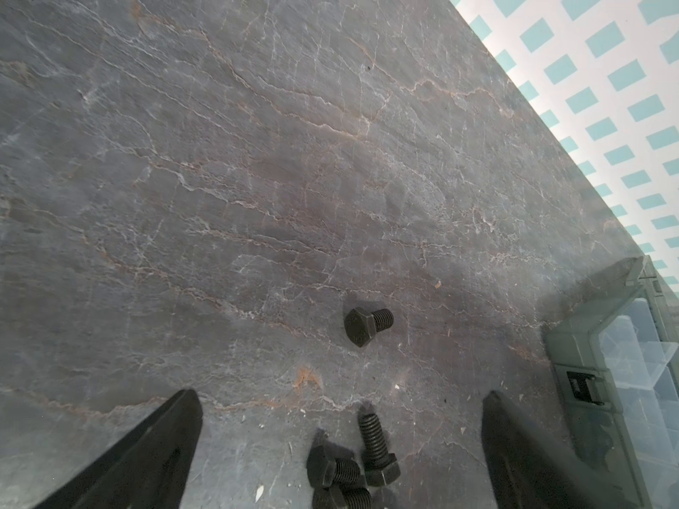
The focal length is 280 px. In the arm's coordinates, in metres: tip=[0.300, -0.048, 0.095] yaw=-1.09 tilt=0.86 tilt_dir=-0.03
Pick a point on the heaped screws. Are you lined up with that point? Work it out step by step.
Heaped screws: at (348, 467)
Spot straight below the gripper: (260, 373)
Gap right in the picture ~ 0.052 m
Gap up in the picture ~ -0.051 m
Picture right, in the arm's axes = (cos(yaw), sin(yaw)) = (cos(-1.09), sin(-1.09)) = (0.462, -0.887)
Picture up, in the arm's axes = (-sin(yaw), cos(yaw)) = (0.887, 0.462)
Move = gap right * picture right + gap up * picture up = 0.052 * (0.462, -0.887) + (-0.051) * (0.887, 0.462) = (-0.021, -0.070) m
Goal = tip + move = (0.300, -0.048) + (-0.021, -0.070) = (0.279, -0.118) m
Length of the move = sqrt((-0.021)**2 + (-0.070)**2) = 0.073 m
Lined up (within 0.02 m)? 0.073 >= 0.02, so no
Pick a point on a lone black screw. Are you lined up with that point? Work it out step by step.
Lone black screw: at (367, 323)
Spot straight below the gripper: (260, 373)
Gap right in the picture ~ 0.061 m
Gap up in the picture ~ 0.027 m
Picture right, in the arm's axes = (cos(yaw), sin(yaw)) = (cos(-1.09), sin(-1.09)) = (0.462, -0.887)
Picture up, in the arm's axes = (-sin(yaw), cos(yaw)) = (0.887, 0.462)
Move = gap right * picture right + gap up * picture up = 0.061 * (0.462, -0.887) + 0.027 * (0.887, 0.462) = (0.052, -0.042) m
Goal = tip + move = (0.300, -0.048) + (0.052, -0.042) = (0.352, -0.090) m
Length of the move = sqrt(0.052**2 + (-0.042)**2) = 0.067 m
Lined up (within 0.02 m)? 0.067 >= 0.02, so no
